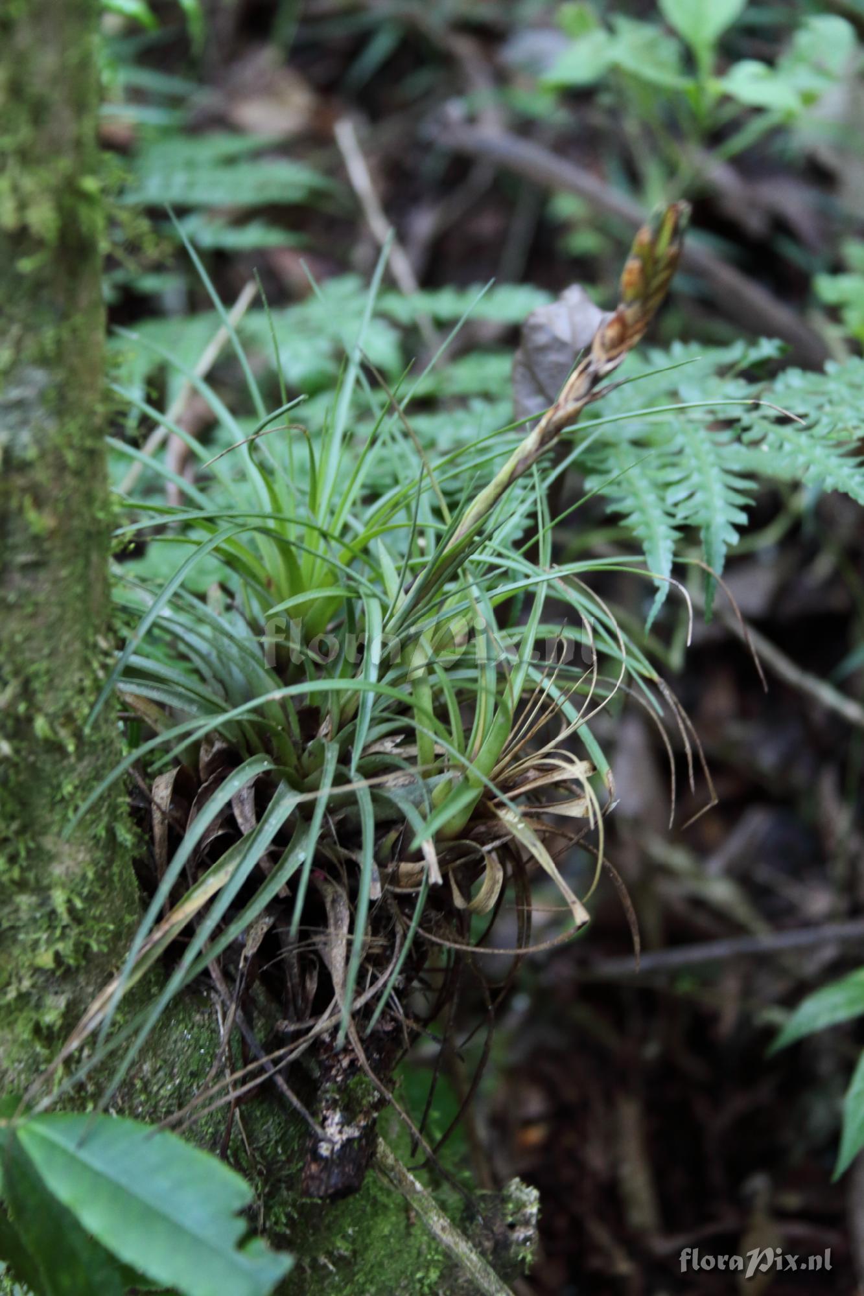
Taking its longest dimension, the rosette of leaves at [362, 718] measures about 38.8 cm.
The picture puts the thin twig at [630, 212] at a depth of 96.6 cm.
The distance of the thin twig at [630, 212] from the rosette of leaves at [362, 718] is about 62.1 cm.
